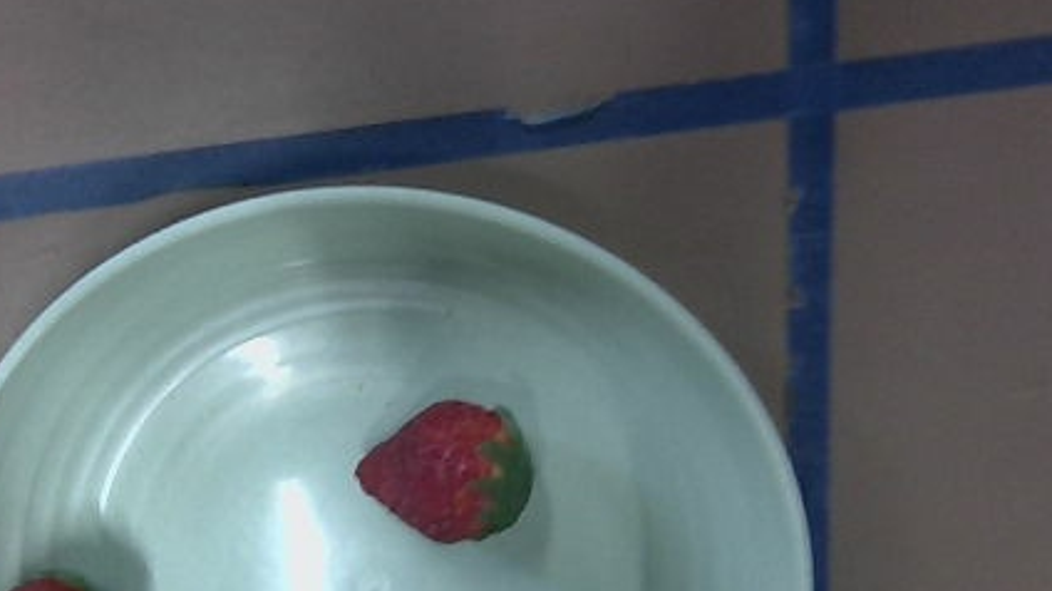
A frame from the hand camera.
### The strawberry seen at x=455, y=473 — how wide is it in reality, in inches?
About 1.2 inches.

